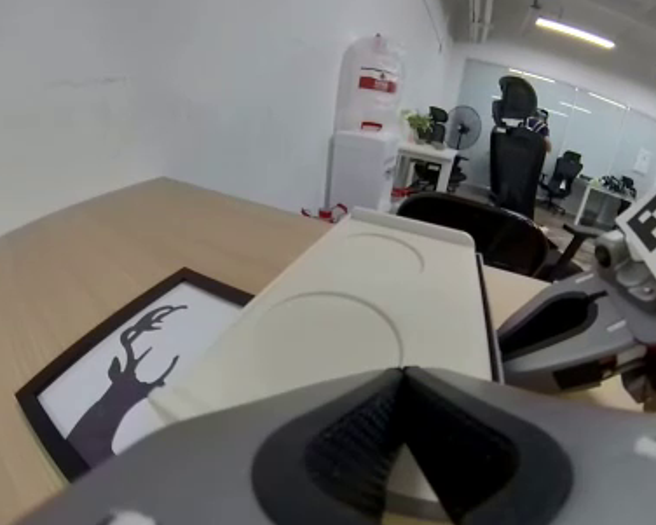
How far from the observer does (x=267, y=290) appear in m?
0.164

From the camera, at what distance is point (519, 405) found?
0.209ft

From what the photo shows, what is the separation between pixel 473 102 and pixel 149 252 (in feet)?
16.126

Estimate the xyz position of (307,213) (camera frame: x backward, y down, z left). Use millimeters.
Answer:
(-1166, -216, 92)

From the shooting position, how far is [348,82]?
109.8cm

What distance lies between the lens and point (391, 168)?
4.411ft

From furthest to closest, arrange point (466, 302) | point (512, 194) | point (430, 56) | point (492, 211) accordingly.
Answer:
point (430, 56), point (512, 194), point (492, 211), point (466, 302)

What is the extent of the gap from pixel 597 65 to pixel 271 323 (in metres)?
5.652

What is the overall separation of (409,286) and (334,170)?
4.022 ft

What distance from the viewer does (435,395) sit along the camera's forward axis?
82 mm

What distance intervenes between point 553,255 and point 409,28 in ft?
6.650

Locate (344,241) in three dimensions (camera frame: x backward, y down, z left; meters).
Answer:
(-0.228, -0.018, -0.014)

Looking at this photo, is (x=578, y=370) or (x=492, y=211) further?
(x=492, y=211)

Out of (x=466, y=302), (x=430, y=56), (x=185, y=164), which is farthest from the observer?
(x=430, y=56)

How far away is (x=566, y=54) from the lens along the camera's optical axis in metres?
2.319

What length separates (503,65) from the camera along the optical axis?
295.5 centimetres

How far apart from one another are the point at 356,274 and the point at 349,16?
4.636 feet

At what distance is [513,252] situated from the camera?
57.1 centimetres

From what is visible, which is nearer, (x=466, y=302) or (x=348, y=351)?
(x=348, y=351)

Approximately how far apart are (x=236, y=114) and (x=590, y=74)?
5.323 metres

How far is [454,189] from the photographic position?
326.6 centimetres

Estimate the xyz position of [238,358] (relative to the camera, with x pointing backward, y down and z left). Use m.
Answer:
(-0.120, 0.044, 0.042)

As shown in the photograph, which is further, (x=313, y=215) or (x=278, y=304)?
(x=313, y=215)
